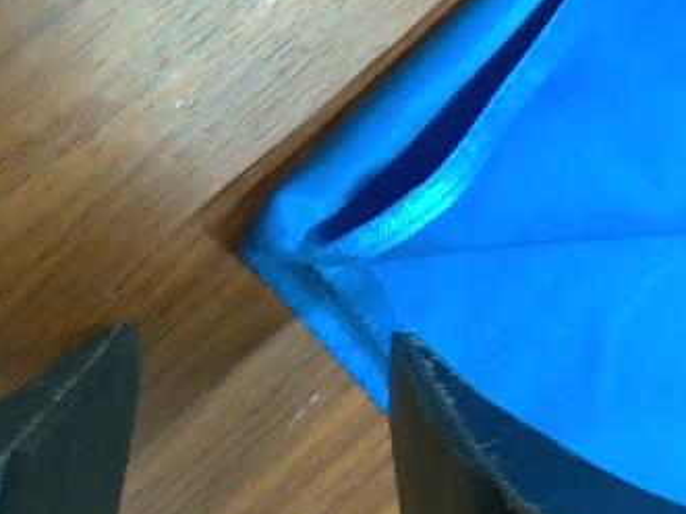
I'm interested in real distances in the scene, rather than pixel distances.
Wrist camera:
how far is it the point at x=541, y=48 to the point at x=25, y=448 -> 12.7 centimetres
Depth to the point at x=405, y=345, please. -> 13.6 centimetres
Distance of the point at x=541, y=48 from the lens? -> 16.7 centimetres
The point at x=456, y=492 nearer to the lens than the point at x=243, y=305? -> yes
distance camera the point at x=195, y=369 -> 16.2 centimetres
